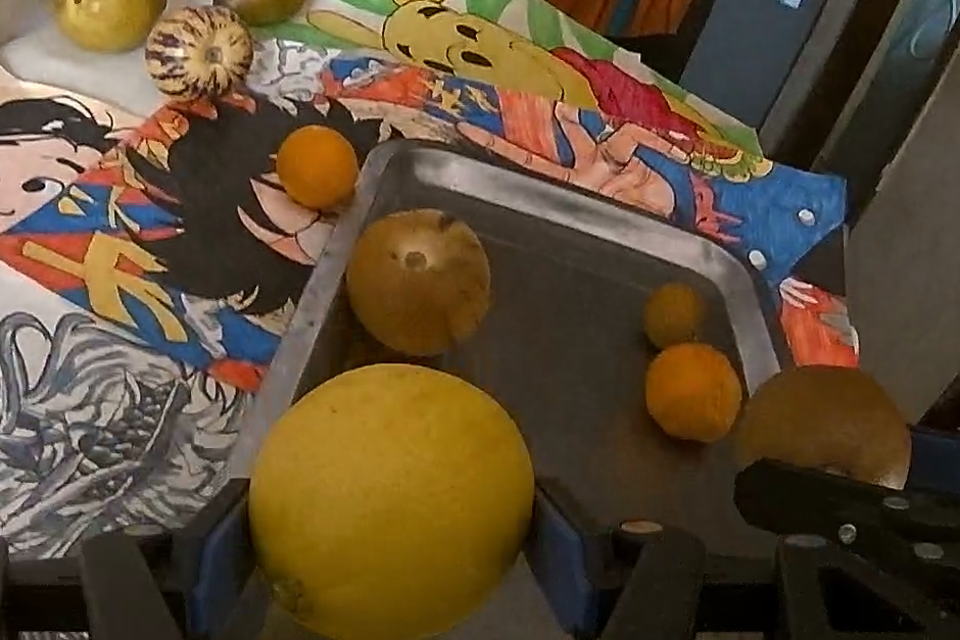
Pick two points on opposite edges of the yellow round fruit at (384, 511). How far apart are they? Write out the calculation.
Actual size ~ 5.2 cm
Edge pixels: (334, 638), (441, 371)
Apparent size = sqrt((441 - 334)**2 + (638 - 371)**2) = 288 px
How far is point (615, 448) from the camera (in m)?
0.26
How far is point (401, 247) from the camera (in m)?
0.25
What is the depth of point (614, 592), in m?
0.10
